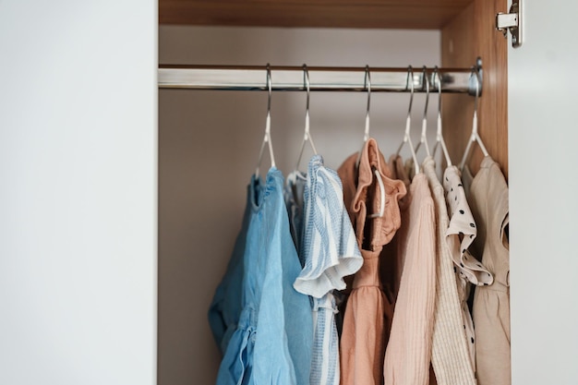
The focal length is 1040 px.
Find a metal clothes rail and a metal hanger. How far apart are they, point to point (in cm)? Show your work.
Metal clothes rail: at (319, 78), depth: about 141.8 cm
Metal hanger: at (267, 127), depth: about 142.5 cm
Difference across the image: about 9.8 cm
Depth difference = 142.5 - 141.8 = 0.7 cm
Total distance = sqrt(difference across the image^2 + depth difference^2) = sqrt(9.8^2 + 0.7^2) = 9.8 cm
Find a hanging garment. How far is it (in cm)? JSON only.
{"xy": [462, 253], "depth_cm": 132.8}
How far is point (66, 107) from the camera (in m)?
1.179
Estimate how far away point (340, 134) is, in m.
1.652
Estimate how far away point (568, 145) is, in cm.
112.3
